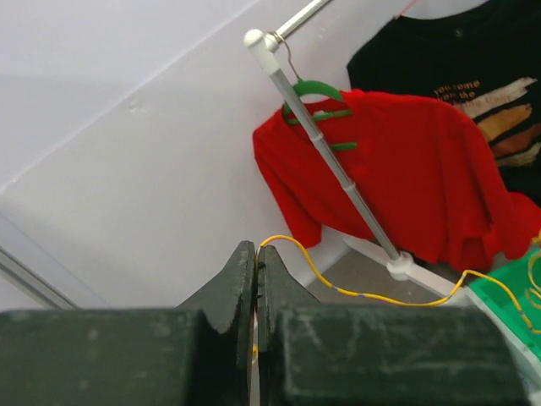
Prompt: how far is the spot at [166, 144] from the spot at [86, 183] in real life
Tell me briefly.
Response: Just about 0.165 metres.

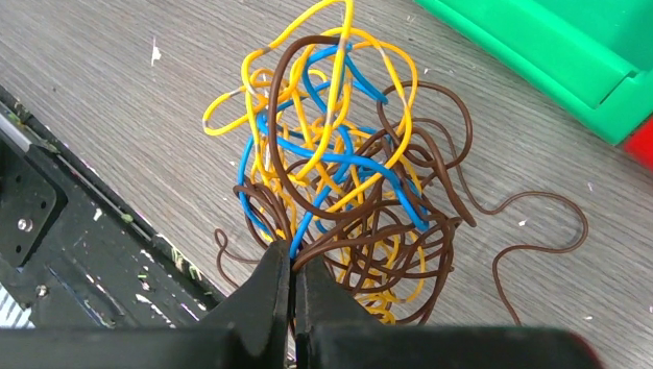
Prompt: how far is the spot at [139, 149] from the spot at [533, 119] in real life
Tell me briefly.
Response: Just about 0.251 metres.

